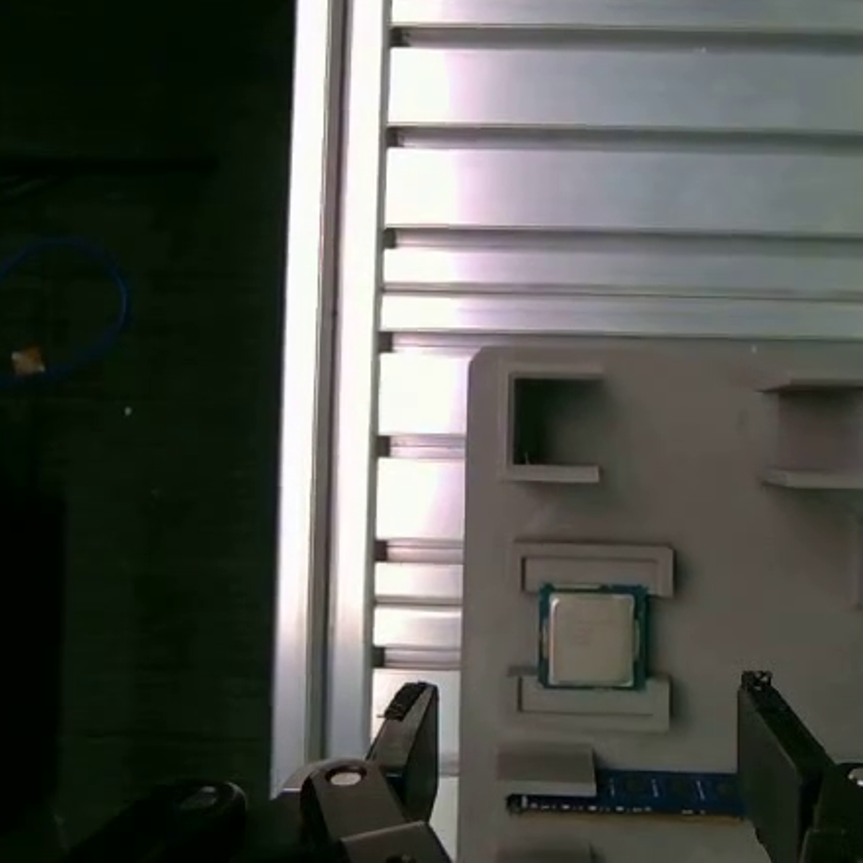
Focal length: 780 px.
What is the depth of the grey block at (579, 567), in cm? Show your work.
True size: about 5.7 cm
Opposite edges: (513, 565), (673, 572)
Size in the image = sqrt((673 - 513)^2 + (572 - 565)^2) = 160 px
Distance from the camera = focal length * true size / size in the image = 780 * 5.7 / 160 = 27.8 cm
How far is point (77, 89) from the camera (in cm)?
118.4
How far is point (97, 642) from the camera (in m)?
1.147
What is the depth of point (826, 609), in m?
0.284
